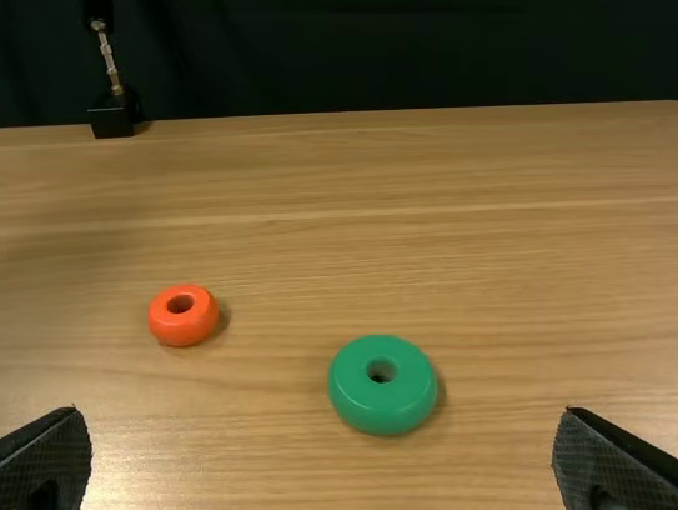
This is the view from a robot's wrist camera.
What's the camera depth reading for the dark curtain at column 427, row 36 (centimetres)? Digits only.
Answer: 65.2
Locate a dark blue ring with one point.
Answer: Not in view
